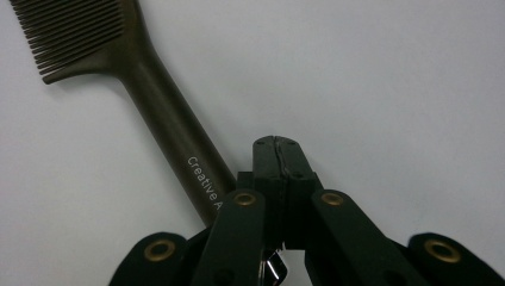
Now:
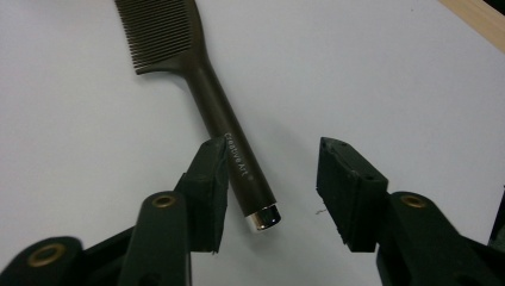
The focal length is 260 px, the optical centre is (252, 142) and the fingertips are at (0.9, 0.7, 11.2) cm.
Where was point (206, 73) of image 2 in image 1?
[151, 70]
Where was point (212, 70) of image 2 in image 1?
[160, 64]
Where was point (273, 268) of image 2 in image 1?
out of view
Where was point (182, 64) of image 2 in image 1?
[114, 60]
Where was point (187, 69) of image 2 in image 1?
[121, 67]
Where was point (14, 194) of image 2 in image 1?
out of view
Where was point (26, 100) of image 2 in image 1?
out of view
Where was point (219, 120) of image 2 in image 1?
[179, 138]
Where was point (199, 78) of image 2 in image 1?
[141, 77]
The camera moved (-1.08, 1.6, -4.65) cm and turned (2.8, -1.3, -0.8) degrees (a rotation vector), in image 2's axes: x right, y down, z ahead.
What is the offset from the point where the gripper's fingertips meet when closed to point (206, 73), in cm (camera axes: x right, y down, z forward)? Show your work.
Same point in image 1: (151, 70)
Lens distortion: small
With the camera's turn undone = (151, 70) rotated by (-2.8, 1.3, 0.8) degrees = (160, 83)
Shift in x = 160 − 206 = -46 px
Pixels from centre = 160 − 252 = -92 px
Depth = (focal length × move right − pixels from centre × move ahead) ÷ shift = (260 × (-1.08) − (-92) × (-4.65)) ÷ (-46) = (-280.8 − 427.8) ÷ (-46) = -708.6 ÷ (-46) = 15.4 cm
Right of the camera = (x − centre x) × depth ÷ focal length = (206 − 252) × 15.4 ÷ 260 = -2.7 cm
Down from the camera = (y − centre y) × depth ÷ focal length = (73 − 142) × 15.4 ÷ 260 = -4.1 cm
From the fingertips = (right, down, depth) − fingertips = (-2.7, -4.1, 15.4) − (0.9, 0.7, 11.2) = (-3.6, -4.8, 4.2) cm
Between the fingers? no
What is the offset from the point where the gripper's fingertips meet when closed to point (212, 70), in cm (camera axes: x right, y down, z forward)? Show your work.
Same point in image 1: (160, 64)
Lens distortion: small
With the camera's turn undone = (160, 64) rotated by (-2.8, 1.3, 0.8) degrees = (169, 77)
Shift in x = 169 − 212 = -43 px
Pixels from centre = 169 − 252 = -83 px
Depth = (focal length × move right − pixels from centre × move ahead) ÷ shift = (260 × (-1.08) − (-83) × (-4.65)) ÷ (-43) = (-280.8 − 385.95) ÷ (-43) = -666.75 ÷ (-43) = 15.5 cm
Right of the camera = (x − centre x) × depth ÷ focal length = (212 − 252) × 15.5 ÷ 260 = -2.4 cm
Down from the camera = (y − centre y) × depth ÷ focal length = (70 − 142) × 15.5 ÷ 260 = -4.3 cm
From the fingertips = (right, down, depth) − fingertips = (-2.4, -4.3, 15.5) − (0.9, 0.7, 11.2) = (-3.3, -5.0, 4.3) cm
Between the fingers? no
